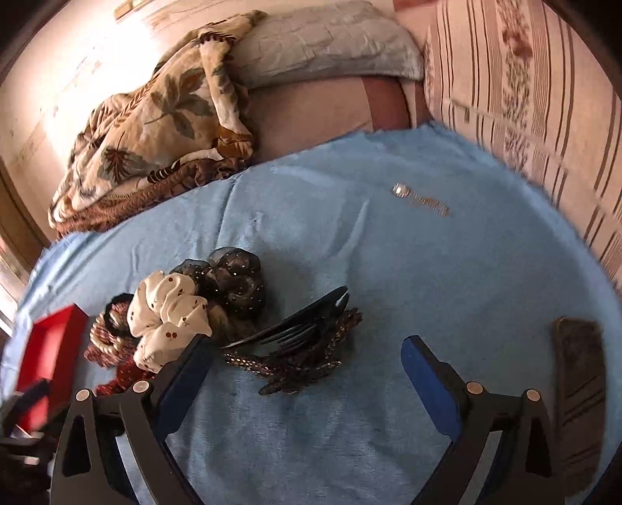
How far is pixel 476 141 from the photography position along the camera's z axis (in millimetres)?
290

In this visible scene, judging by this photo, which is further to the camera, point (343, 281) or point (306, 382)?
point (343, 281)

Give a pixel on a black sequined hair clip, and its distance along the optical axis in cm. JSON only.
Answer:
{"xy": [296, 346], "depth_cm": 14.5}

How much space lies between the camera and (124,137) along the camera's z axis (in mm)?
326

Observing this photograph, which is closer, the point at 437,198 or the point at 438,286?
the point at 438,286

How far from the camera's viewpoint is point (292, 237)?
0.26m

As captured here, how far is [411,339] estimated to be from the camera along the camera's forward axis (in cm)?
10.1

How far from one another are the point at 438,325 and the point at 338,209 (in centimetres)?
17.3

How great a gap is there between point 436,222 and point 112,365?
39.9 centimetres

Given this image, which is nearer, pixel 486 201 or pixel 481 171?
pixel 486 201

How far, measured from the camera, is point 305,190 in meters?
0.32

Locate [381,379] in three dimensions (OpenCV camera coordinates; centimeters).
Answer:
(5.0, 7.5, 14.3)

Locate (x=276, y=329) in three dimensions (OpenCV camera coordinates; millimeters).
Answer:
(-19, 39, 148)

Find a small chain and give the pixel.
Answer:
[420,200]

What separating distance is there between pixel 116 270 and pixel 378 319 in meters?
0.41

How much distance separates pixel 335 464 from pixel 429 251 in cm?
19.3

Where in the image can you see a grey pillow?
(323, 43)

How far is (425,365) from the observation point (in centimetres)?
8.3

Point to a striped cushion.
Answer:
(525, 89)

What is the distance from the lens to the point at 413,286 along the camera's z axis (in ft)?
0.60

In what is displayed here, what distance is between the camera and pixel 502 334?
0.436ft

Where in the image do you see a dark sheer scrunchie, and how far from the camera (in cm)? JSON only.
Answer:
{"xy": [233, 280], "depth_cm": 18.6}
